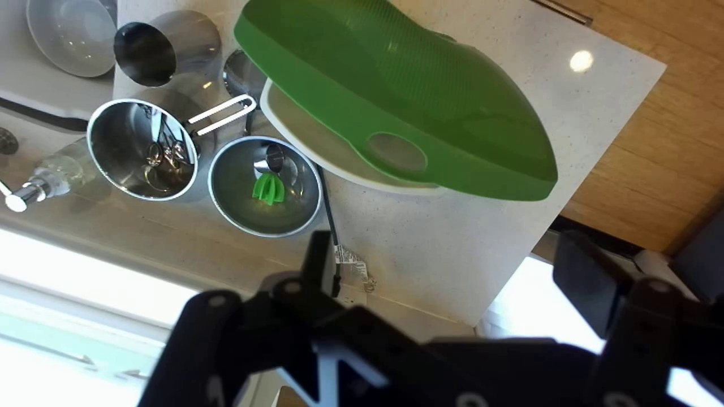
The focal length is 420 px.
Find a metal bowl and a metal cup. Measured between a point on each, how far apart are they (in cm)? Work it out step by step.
Metal bowl: pixel (278, 221), depth ≈ 77.2 cm
Metal cup: pixel (167, 47), depth ≈ 52.2 cm
Difference across the image ≈ 24.5 cm
Depth difference = 77.2 - 52.2 = 25.0 cm
Distance = sqrt(difference across the image^2 + depth difference^2) = sqrt(24.5^2 + 25.0^2) = 35.0 cm
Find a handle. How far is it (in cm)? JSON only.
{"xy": [242, 98], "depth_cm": 59.5}
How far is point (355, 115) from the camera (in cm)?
27.6
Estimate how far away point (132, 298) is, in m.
0.722
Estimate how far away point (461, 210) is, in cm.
80.1
